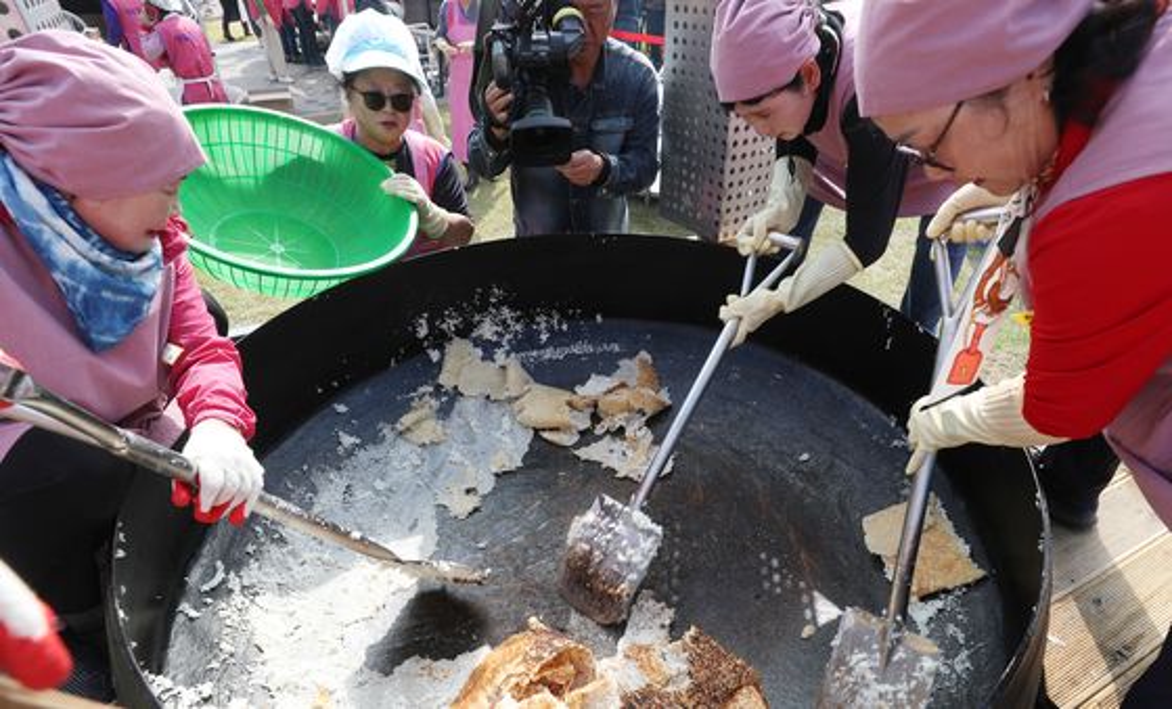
- What's the length of the vector from the metal handle seen at (928, 465) to the woman wearing sunglasses seen at (392, 130)? [feet]
- 5.3 ft
- how far is the white glove seen at (974, 421) from point (350, 55) in real life
[feet]
- 5.7 ft
- depth from camera for the woman wearing sunglasses seen at (392, 130)
[feet]
- 7.5 ft
- For my depth test, please say which of the metal handle seen at (928, 465) and point (511, 465) is the farther object.
- Point (511, 465)
